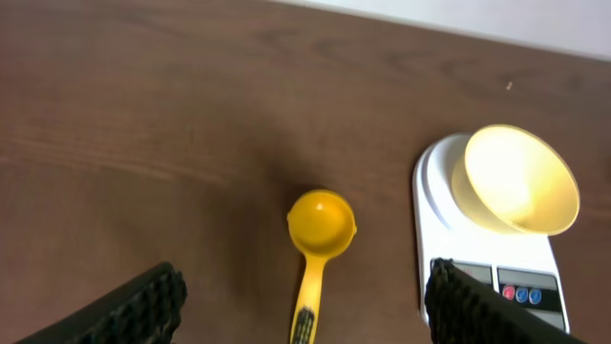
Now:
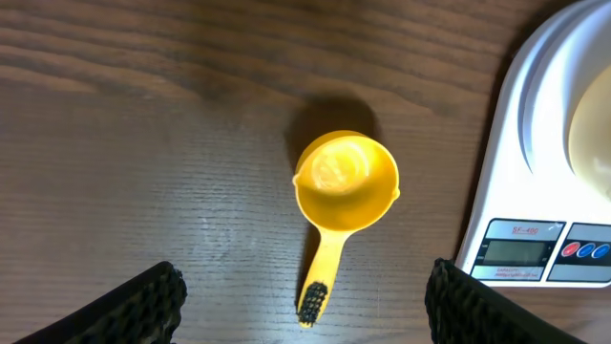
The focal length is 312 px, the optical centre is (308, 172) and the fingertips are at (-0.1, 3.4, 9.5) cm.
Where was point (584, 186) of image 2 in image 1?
[485, 231]
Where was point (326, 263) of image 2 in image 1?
[310, 288]
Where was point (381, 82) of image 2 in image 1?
[339, 180]
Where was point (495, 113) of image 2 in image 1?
[413, 197]
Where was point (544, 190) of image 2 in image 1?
[462, 239]
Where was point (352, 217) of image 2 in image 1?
[328, 249]
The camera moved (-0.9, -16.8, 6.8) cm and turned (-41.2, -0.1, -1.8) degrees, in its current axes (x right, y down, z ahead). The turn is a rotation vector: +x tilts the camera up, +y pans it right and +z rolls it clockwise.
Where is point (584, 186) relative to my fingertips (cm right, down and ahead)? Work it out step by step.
In image 1: (485, 231)
Lens distortion: small
Corrected for the turn = (485, 231) rotated by (41.2, 0.1, 1.8) degrees = (511, -5)
Parallax in y = -5 - 186 = -191 px
Pixels from centre = -5 - 172 = -177 px
Depth = (focal length × move down - pixels from centre × move ahead) / parallax = (312 × (-16.8) - (-177) × 6.8) / (-191) = (-5241.6 - (-1203.6)) / (-191) = -4038 / (-191) = 21.1 cm
Right of the camera ≈ 19.0 cm
Down from the camera ≈ 1.0 cm
Offset = (right, down, depth) - fingertips = (19.0, 1.0, 21.1) - (-0.1, 3.4, 9.5) = (19.1, -2.4, 11.6) cm
Between the fingers? no
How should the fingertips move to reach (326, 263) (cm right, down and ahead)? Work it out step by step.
In image 1: (310, 288)
Lens distortion: small
Corrected for the turn = (310, 288) rotated by (41.2, 0.1, 1.8) degrees = (311, 54)
Parallax in y = 54 - 263 = -209 px
Pixels from centre = 54 - 172 = -118 px
Depth = (focal length × move down - pixels from centre × move ahead) / parallax = (312 × (-16.8) - (-118) × 6.8) / (-209) = (-5241.6 - (-802.4)) / (-209) = -4439.2 / (-209) = 21.2 cm
Right of the camera = (x - centre x) × depth / focal length = (326 - 308) × 21.2 / 312 = 1.2 cm
Down from the camera = (y - centre y) × depth / focal length = (263 - 172) × 21.2 / 312 = 6.2 cm
Offset = (right, down, depth) - fingertips = (1.2, 6.2, 21.2) - (-0.1, 3.4, 9.5) = (1.3, 2.8, 11.7) cm
Between the fingers? no
